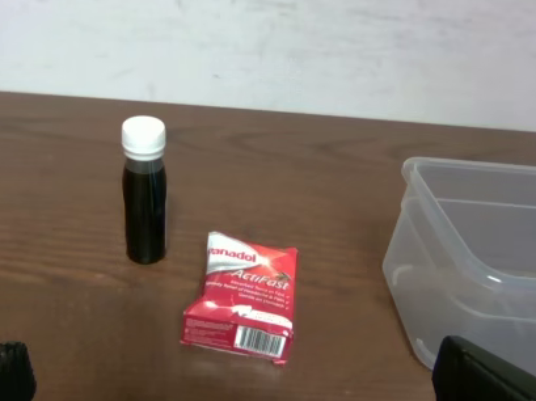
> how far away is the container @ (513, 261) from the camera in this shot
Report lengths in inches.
14.6 inches.
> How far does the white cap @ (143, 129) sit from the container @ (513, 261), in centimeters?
33.5 centimeters.
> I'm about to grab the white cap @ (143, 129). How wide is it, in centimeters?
2.8 centimeters.
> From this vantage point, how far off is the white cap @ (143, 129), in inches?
11.4 inches.
